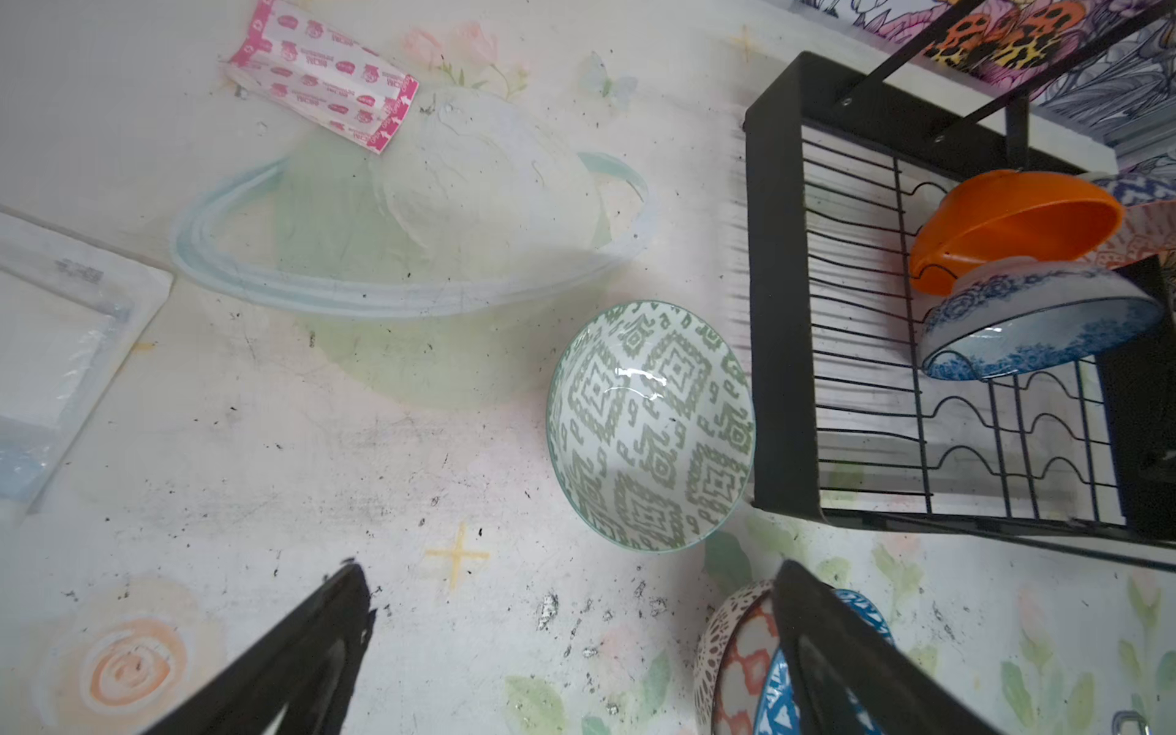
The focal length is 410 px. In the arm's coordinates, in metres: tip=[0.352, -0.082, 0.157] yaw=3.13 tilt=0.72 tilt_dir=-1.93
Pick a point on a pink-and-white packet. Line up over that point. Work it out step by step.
Pink-and-white packet: at (296, 62)
Where the gripper would land: (492, 506)
Gap right in the image: about -0.120 m
Gap up in the image: about 0.233 m
Image right, in the arm's axes = (cos(yaw), sin(yaw)) = (cos(3.13), sin(3.13)) = (-1.000, 0.012)
Image up, in the arm's axes = (-sin(yaw), cos(yaw)) = (-0.012, -1.000)
Move = gap right * image right + gap up * image up = -0.120 * (-1.000, 0.012) + 0.233 * (-0.012, -1.000) = (0.117, -0.234) m
Target = tip + move = (0.352, -0.082) + (0.117, -0.234) = (0.469, -0.316) m
Distance to move = sqrt(0.117^2 + (-0.234)^2) = 0.262 m
Lined up before moving (within 0.02 m)? 0.262 >= 0.02, so no
